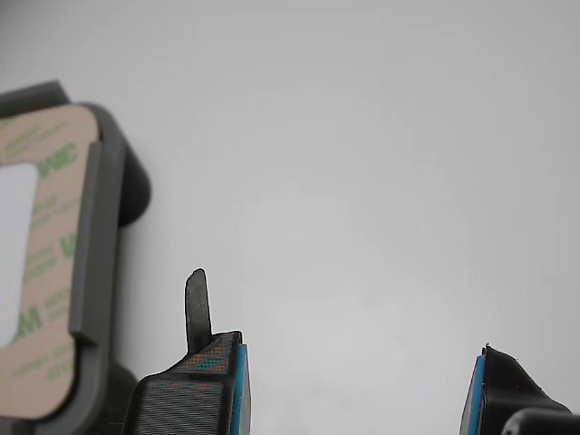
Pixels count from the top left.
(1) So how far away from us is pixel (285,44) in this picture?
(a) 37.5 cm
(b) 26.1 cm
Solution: a
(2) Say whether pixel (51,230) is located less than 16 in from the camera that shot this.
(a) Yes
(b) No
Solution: a
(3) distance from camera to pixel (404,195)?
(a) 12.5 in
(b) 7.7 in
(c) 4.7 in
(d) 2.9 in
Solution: a
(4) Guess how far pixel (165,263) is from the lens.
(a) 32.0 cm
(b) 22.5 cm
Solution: a
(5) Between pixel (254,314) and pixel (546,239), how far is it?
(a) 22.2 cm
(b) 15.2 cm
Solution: b
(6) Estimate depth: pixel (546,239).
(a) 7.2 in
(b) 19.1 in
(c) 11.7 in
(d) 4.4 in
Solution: c
